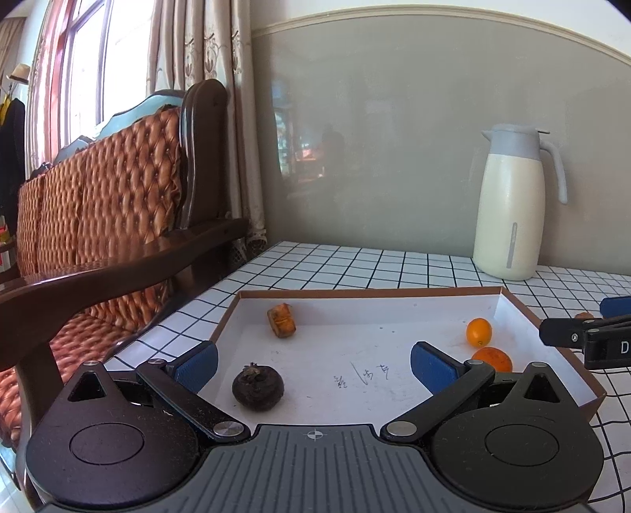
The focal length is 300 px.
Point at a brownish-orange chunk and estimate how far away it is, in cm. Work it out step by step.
Pixel: (281, 320)
Edges: (276, 304), (286, 337)
Size in pixels = √((286 - 276)² + (337 - 304)²) = 34 px
Real size ≈ 3.7 cm
Depth = focal length · real size / size in pixels = 300 · 3.7 / 34 = 32.6 cm
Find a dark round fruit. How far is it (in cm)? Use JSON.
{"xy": [257, 387], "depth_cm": 22.0}
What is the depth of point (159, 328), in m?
0.341
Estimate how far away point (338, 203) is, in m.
0.653
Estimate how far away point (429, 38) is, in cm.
44.4
